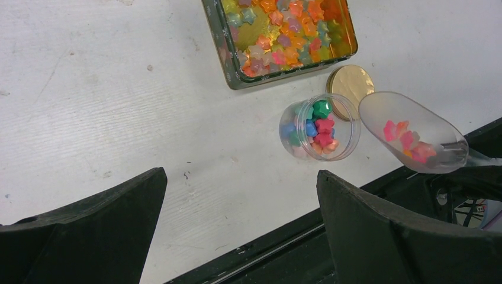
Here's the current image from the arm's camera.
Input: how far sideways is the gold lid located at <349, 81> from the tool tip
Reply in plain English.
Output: The arm's lateral step to align the jaws with the gold lid located at <349, 81> is 15 cm right.
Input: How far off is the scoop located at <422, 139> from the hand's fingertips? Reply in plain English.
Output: From the end effector fingertips to the scoop located at <422, 139> it is 21 cm.
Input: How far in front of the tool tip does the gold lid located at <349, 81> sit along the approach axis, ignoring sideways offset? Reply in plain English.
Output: The axial distance from the jaws to the gold lid located at <349, 81> is 23 cm.
